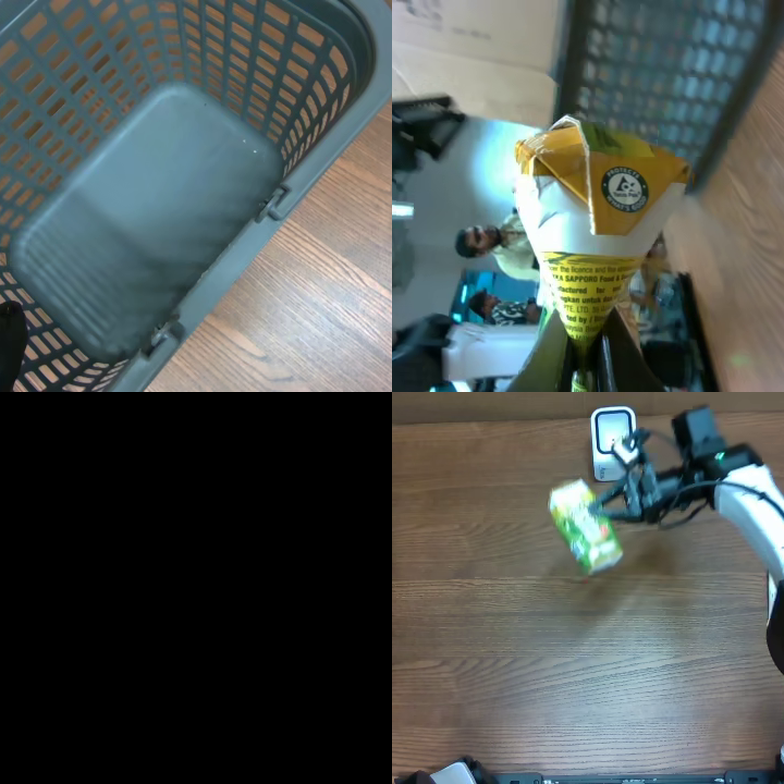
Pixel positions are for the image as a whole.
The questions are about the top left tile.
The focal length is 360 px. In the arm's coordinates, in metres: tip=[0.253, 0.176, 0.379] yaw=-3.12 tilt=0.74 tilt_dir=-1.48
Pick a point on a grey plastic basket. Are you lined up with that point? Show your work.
Grey plastic basket: at (336, 75)
Where the gripper would land if lowered straight down: (213, 311)
Offset right in the image ≈ 0.096 m
Offset up in the image ≈ 0.178 m
Image right, in the arm's axes = (cos(yaw), sin(yaw)) = (cos(-3.12), sin(-3.12)) = (-1.000, -0.022)
Image up, in the arm's axes = (-sin(yaw), cos(yaw)) = (0.022, -1.000)
Move = offset right * image right + offset up * image up = 0.096 * (-1.000, -0.022) + 0.178 * (0.022, -1.000) = (-0.092, -0.180) m
Goal = tip + move = (0.253, 0.176) + (-0.092, -0.180) = (0.161, -0.004) m
Distance to move = sqrt((-0.092)^2 + (-0.180)^2) = 0.202 m
Lined up (within 0.02 m)? 0.202 >= 0.02, so no
